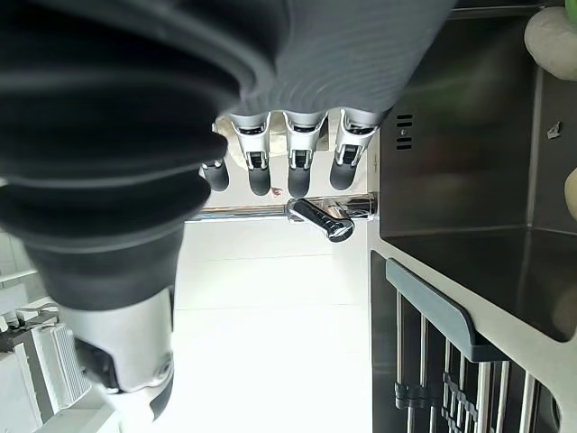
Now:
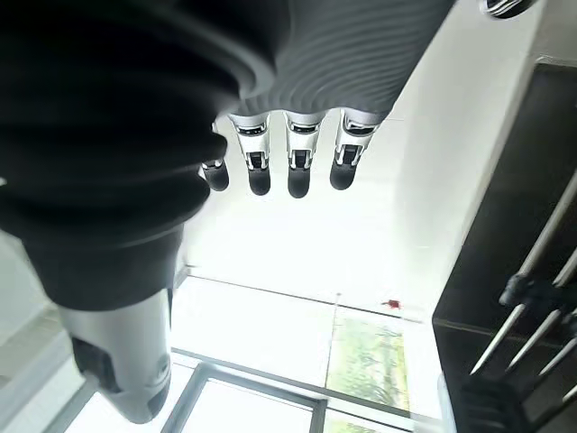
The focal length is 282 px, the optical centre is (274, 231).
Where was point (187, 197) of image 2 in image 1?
on the gripper
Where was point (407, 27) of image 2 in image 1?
on the gripper
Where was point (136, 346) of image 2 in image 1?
on the gripper
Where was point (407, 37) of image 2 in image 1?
on the gripper
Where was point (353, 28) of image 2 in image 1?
on the gripper
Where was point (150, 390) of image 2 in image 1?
on the gripper
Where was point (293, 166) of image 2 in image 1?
on the gripper
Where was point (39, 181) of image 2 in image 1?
on the gripper
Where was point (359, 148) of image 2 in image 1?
on the gripper
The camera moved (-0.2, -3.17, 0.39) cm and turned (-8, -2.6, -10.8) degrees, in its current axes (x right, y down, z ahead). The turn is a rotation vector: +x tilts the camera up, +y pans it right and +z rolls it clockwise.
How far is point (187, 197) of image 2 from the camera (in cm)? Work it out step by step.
In image 1: it moves with the camera, so can't triangulate
Depth ≈ 5.8 cm
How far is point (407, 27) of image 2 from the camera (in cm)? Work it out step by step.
In image 1: it moves with the camera, so can't triangulate
Depth ≈ 6.5 cm
